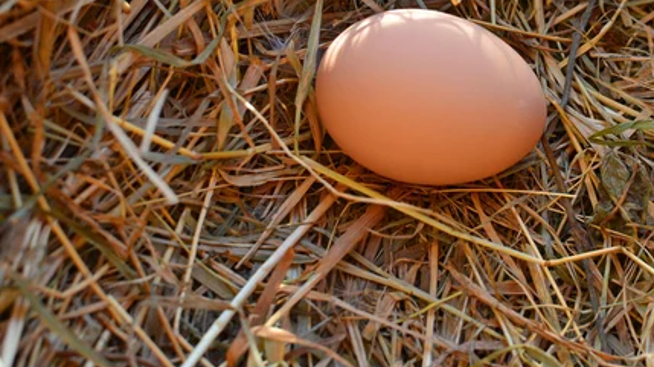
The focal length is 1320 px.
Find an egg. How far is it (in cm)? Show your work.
Pixel: (427, 98)
Edge pixels: (317, 73), (543, 122)
Span in the image = sqrt((543 - 317)^2 + (122 - 73)^2) = 231 px
Physical span ≈ 5.6 cm
Depth = focal length * physical span / span in the image = 1320 * 5.6 / 231 = 32.0 cm
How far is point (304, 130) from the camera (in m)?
0.341
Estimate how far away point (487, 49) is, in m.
0.326
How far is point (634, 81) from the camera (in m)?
0.360
